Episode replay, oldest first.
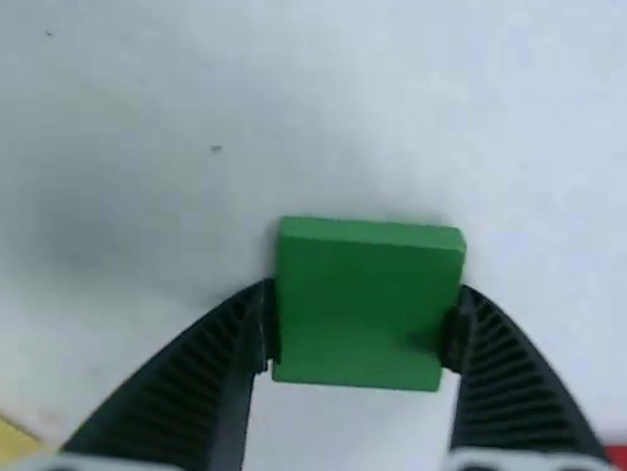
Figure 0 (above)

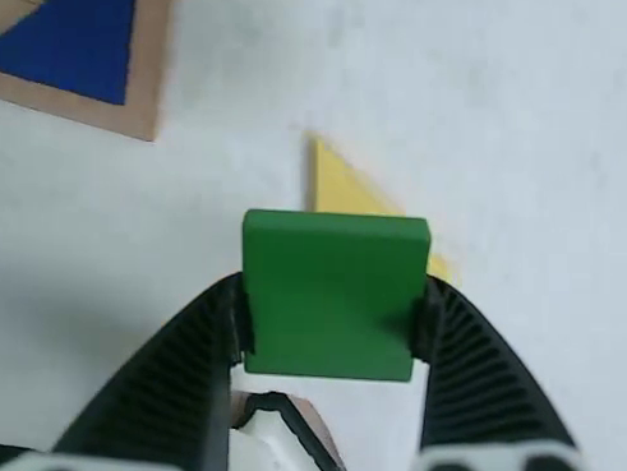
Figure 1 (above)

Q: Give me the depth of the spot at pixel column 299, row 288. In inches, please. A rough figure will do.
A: 5
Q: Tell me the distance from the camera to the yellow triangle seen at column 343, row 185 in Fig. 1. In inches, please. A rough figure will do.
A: 7
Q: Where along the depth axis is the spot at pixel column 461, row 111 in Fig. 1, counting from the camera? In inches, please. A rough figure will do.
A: 7
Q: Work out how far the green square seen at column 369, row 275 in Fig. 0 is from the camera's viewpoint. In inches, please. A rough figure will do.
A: 4
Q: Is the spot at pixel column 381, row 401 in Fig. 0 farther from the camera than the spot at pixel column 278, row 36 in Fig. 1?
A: No
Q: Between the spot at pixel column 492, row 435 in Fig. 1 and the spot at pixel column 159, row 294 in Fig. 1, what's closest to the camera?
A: spot at pixel column 492, row 435 in Fig. 1
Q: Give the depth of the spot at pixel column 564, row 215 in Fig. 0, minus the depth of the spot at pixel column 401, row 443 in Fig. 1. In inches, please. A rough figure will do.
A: -6
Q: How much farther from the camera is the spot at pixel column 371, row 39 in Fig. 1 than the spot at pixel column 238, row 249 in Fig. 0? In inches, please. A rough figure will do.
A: 2
